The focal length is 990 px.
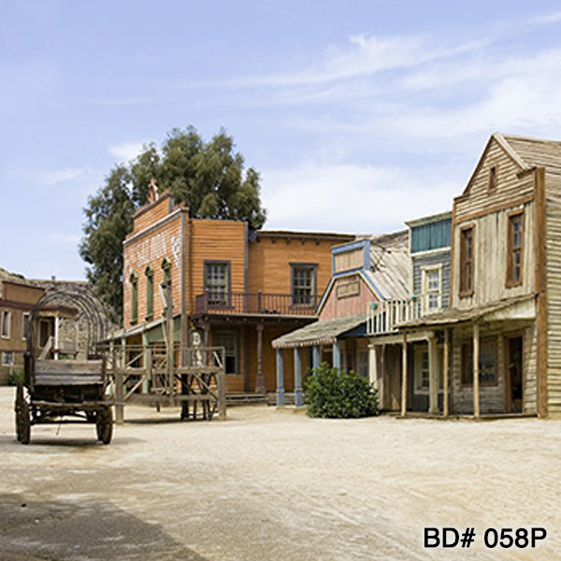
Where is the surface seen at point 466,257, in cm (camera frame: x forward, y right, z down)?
(2622, 489, -60)

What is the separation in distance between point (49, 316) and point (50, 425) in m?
35.8

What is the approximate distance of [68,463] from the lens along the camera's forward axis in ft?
45.8

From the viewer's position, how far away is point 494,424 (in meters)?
21.1

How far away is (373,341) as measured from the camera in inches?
1133

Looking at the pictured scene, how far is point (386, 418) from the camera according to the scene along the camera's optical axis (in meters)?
25.6

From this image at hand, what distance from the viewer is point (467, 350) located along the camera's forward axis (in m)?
26.2

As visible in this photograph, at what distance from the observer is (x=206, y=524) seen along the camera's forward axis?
8.72m

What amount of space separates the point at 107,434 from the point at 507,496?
8.83 metres

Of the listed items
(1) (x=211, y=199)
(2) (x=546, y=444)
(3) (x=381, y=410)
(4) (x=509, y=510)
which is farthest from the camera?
(1) (x=211, y=199)

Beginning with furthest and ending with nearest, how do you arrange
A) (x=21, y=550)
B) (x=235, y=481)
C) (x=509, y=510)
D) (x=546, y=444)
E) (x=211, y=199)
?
(x=211, y=199) → (x=546, y=444) → (x=235, y=481) → (x=509, y=510) → (x=21, y=550)

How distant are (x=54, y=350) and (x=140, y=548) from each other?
41.2 feet

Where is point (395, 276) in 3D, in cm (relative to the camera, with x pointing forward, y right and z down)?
(3142, 362, -13)

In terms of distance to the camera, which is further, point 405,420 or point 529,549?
point 405,420

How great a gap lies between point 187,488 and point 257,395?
26783mm

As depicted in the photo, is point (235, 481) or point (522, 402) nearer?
point (235, 481)

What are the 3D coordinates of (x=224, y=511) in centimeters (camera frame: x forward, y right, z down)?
(941, -53, 219)

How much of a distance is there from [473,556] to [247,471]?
5.70 m

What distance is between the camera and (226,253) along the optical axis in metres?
39.6

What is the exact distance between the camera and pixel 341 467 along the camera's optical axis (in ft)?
45.2

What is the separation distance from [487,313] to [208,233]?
19.0 metres

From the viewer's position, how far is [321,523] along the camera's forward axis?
8.94 metres

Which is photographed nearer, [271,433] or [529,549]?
[529,549]
